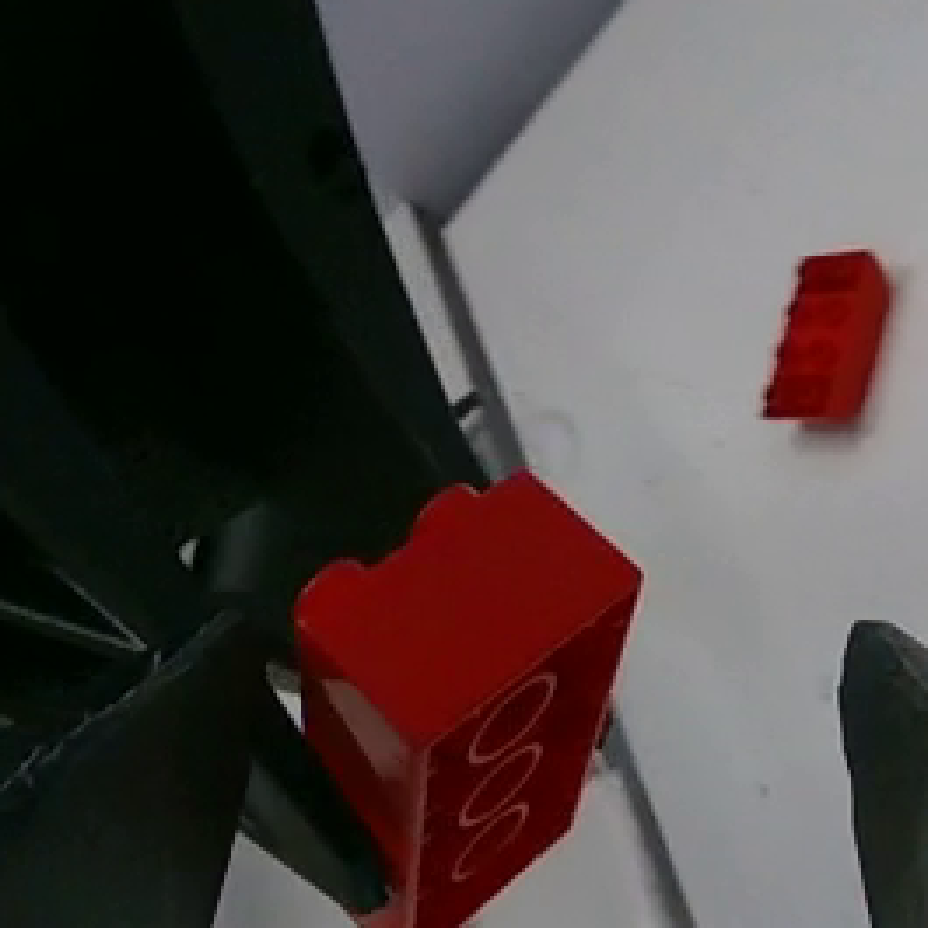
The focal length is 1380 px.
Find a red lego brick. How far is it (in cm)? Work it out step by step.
Location: (464, 656)
Opposite edges: (344, 792), (612, 551)
Apparent size = sqrt((612 - 344)^2 + (792 - 551)^2) = 360 px
Actual size ≈ 4.0 cm
Depth = focal length * actual size / apparent size = 1380 * 4.0 / 360 = 15.3 cm
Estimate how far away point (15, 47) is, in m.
0.167
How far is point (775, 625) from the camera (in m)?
0.481
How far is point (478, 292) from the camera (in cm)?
71.0
